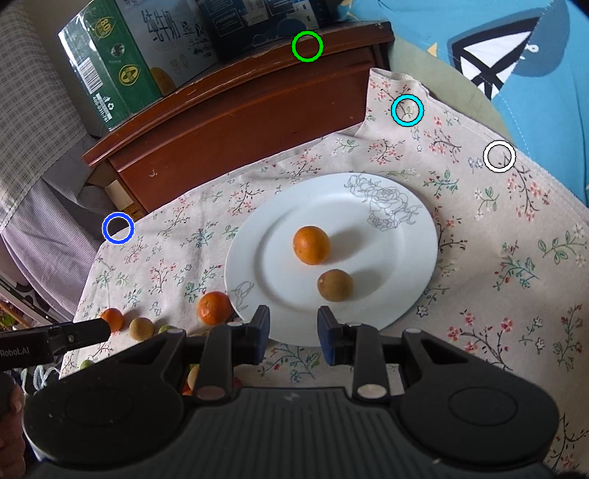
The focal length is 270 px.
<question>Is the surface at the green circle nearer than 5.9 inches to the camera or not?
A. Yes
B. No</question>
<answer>B. No</answer>
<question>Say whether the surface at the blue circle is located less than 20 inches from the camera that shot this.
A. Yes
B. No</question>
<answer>B. No</answer>
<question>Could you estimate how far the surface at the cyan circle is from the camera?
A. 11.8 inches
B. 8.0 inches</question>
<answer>A. 11.8 inches</answer>
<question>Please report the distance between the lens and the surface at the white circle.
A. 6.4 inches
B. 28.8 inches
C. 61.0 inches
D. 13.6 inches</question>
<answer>A. 6.4 inches</answer>
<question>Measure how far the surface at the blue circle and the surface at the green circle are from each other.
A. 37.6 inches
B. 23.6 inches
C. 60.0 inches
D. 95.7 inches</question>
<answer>B. 23.6 inches</answer>
